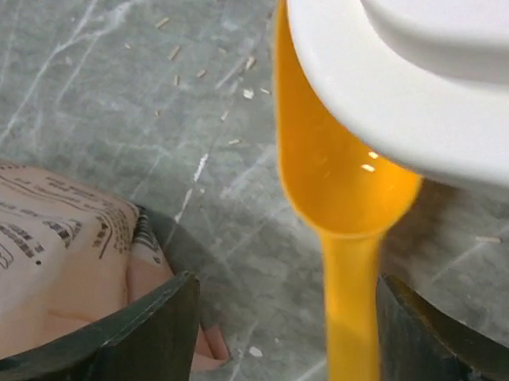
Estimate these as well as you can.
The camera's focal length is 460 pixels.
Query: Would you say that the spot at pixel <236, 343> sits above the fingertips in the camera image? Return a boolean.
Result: False.
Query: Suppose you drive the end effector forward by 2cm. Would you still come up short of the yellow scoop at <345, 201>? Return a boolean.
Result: True
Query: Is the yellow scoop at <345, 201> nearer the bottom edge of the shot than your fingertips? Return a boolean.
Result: False.
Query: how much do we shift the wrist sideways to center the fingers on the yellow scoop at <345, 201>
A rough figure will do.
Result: Maybe 2cm to the right.
